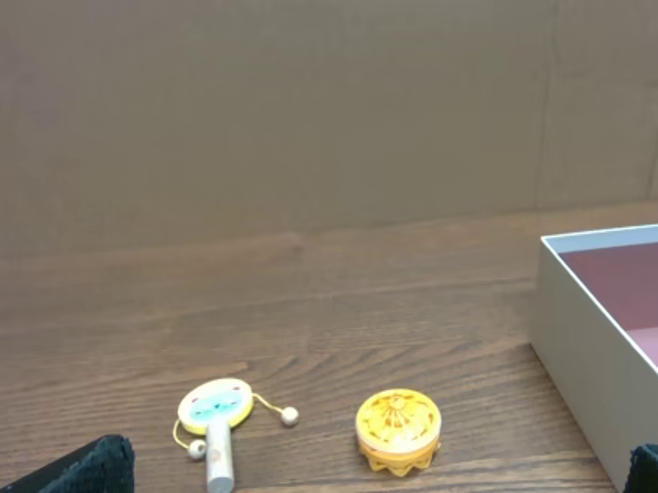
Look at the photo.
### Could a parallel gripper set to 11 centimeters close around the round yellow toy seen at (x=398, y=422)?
Yes.

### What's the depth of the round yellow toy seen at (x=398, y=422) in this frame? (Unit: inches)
12.0 inches.

